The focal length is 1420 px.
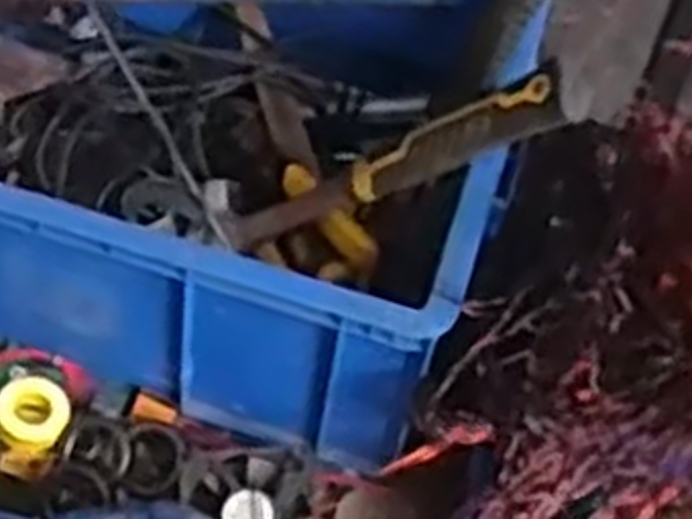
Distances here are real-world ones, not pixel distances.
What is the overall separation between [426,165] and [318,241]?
0.419ft

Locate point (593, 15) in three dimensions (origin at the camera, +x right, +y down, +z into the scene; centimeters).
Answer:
(23.3, -23.4, 139.9)

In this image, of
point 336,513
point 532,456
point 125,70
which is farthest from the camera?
point 125,70

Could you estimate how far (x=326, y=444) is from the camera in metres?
0.93

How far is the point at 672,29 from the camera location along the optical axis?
1.18m

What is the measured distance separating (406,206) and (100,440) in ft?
0.84

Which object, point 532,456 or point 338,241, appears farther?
point 338,241

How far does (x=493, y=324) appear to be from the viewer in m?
0.78

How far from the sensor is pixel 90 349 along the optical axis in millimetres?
926

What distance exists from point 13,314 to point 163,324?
11.7cm

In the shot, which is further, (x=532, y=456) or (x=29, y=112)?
(x=29, y=112)

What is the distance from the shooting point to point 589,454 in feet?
2.71

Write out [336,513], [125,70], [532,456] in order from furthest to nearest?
1. [125,70]
2. [336,513]
3. [532,456]

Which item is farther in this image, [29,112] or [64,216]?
[29,112]

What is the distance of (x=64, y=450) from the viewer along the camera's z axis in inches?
35.20

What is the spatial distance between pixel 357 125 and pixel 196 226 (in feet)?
0.55

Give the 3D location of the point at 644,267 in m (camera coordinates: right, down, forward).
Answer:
(0.159, 0.004, 0.803)

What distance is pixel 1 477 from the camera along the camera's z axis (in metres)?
0.90

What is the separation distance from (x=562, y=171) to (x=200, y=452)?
276 mm

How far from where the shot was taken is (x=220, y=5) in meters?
1.08

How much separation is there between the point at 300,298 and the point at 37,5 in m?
0.42

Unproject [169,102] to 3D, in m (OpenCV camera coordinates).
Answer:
(-0.126, -0.113, 1.017)

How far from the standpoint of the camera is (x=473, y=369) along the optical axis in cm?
78.7
